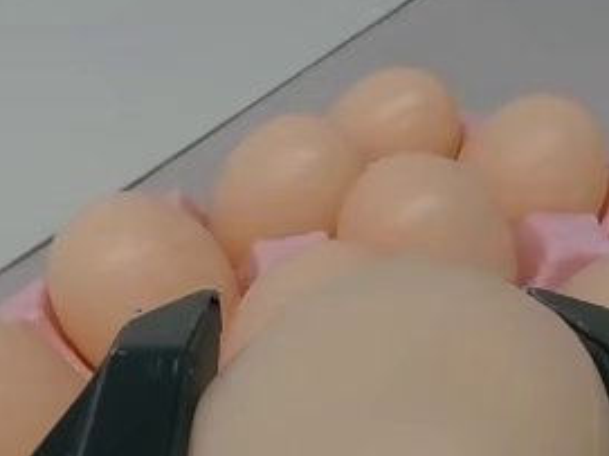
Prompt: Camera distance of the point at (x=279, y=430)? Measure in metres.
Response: approx. 0.068 metres

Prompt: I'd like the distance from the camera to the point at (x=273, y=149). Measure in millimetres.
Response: approx. 222 millimetres

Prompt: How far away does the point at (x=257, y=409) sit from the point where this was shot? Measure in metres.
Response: approx. 0.071 metres

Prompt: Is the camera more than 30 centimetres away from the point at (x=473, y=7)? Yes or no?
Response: yes

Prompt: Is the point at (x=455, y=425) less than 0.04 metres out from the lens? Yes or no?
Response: no

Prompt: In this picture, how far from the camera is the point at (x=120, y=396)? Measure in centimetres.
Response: approx. 7.3 centimetres

